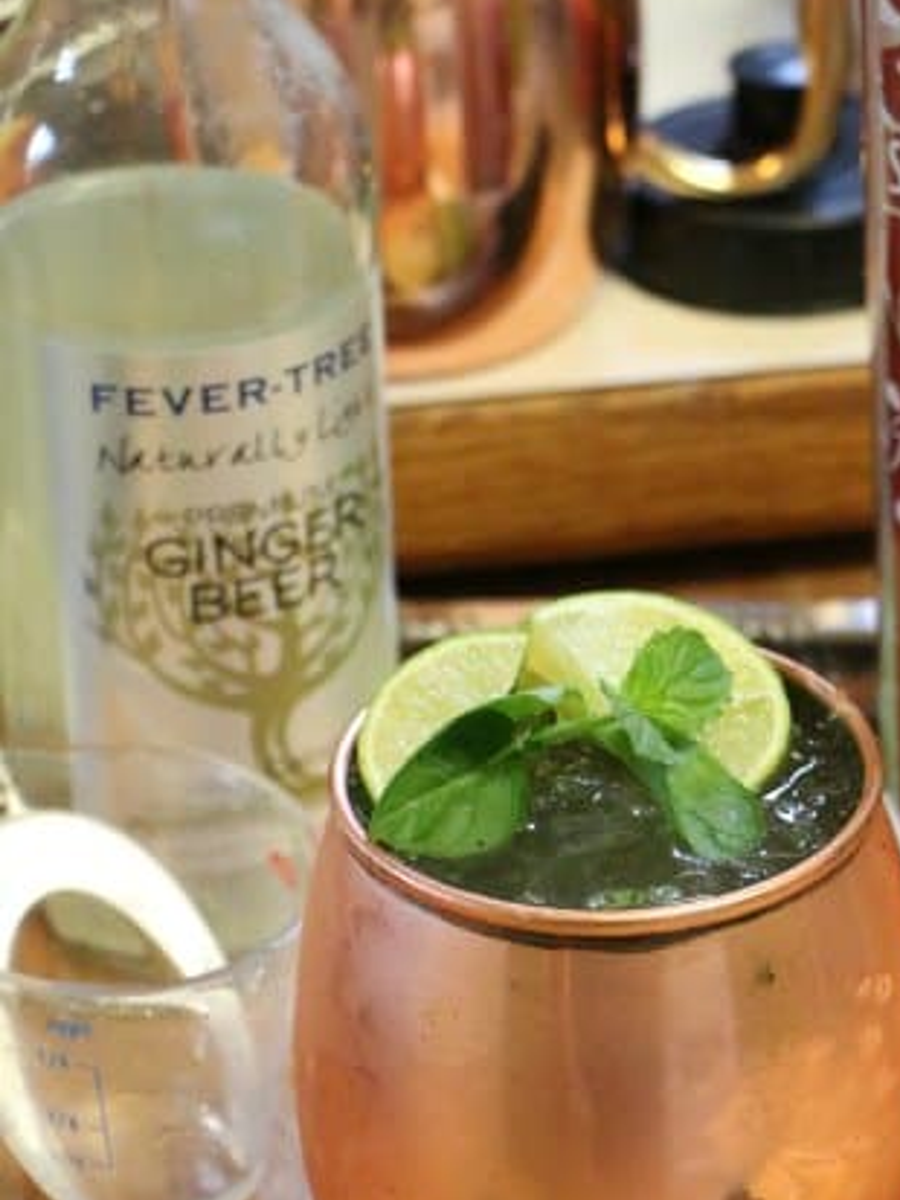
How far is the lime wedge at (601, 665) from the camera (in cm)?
71.0
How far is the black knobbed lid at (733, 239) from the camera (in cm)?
97.1
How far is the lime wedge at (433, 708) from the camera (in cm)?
70.8
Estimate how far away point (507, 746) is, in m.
0.679
